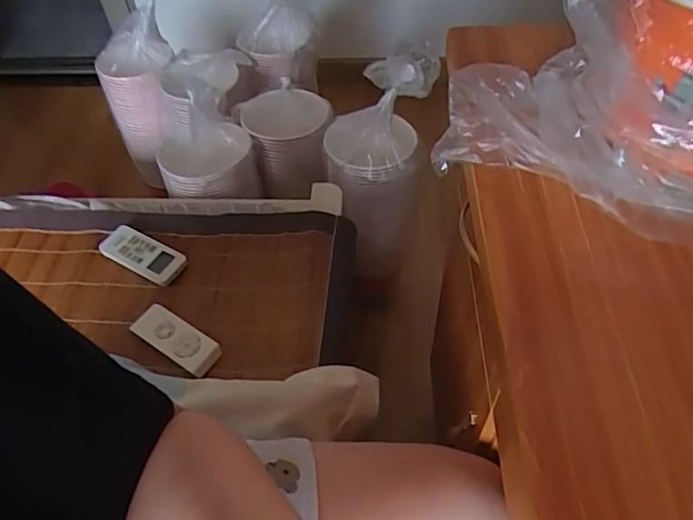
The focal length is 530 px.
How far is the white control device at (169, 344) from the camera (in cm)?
70.2
